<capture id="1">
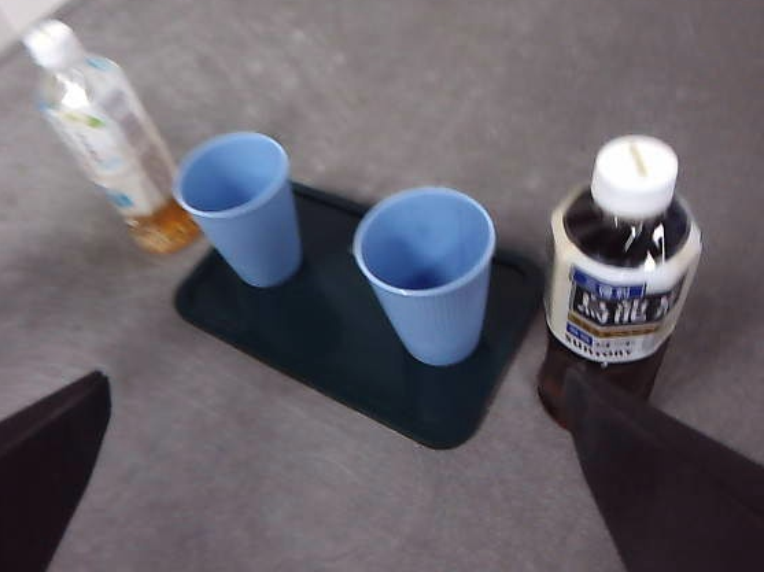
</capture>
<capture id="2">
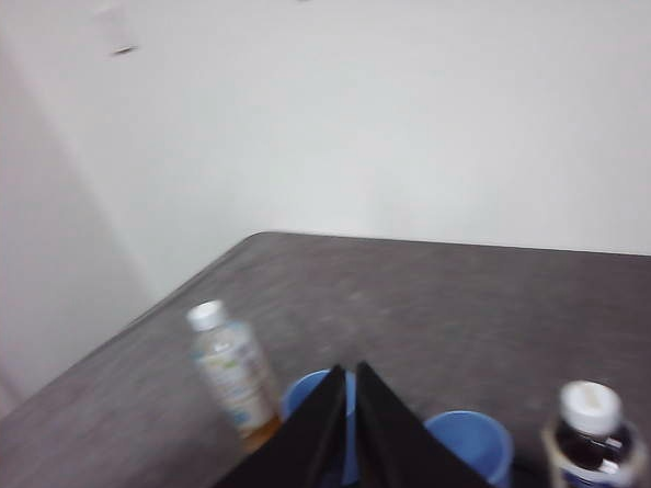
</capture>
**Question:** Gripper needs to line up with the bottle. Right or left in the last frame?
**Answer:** right

